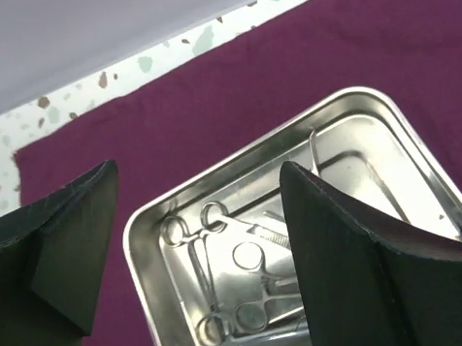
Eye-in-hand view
Query: Do you know how far the fingertips are from the cloth near (412, 31)? Round it.
Result: approximately 25 centimeters
Query: my fingertips and the tray near (206, 286): how far apart? Round it.
Result: approximately 22 centimeters
